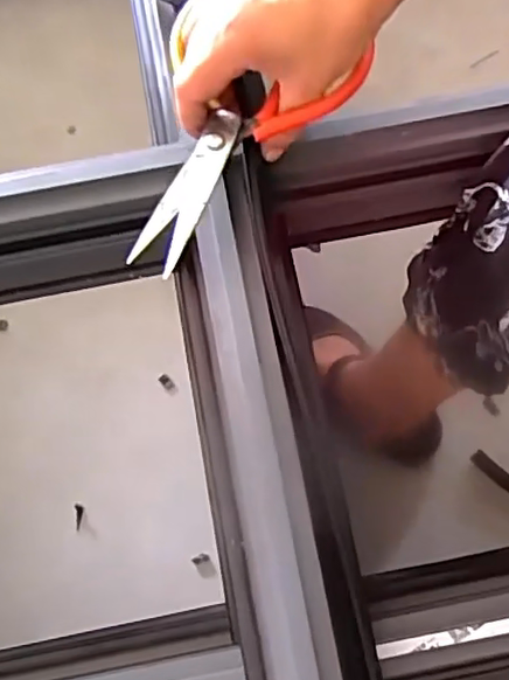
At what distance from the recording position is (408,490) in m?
0.754

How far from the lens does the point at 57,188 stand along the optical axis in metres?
0.480

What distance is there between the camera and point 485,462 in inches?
29.46

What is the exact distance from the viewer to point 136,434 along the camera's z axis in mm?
830

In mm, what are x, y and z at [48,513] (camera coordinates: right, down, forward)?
(-234, 207, 810)

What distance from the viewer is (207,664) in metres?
0.437

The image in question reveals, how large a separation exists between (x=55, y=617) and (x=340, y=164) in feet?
1.862

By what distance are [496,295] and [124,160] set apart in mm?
264

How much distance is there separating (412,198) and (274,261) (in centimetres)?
11.5

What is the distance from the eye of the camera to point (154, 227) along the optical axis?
42.3cm

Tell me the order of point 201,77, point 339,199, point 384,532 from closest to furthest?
point 201,77 → point 339,199 → point 384,532

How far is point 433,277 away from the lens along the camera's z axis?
1.787 ft

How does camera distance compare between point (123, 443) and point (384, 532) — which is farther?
point (123, 443)

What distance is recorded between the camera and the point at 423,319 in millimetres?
557

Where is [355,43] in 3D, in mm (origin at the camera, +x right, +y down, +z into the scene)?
(58, -158, 400)

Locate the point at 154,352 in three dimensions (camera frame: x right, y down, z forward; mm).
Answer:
(-113, 22, 841)

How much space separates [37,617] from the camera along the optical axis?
0.749 meters

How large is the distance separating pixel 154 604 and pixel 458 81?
31.67 inches

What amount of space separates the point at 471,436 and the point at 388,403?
189mm

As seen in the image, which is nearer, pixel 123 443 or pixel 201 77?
pixel 201 77

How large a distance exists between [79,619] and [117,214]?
0.466 m

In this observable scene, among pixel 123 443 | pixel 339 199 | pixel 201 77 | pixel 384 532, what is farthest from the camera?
pixel 123 443
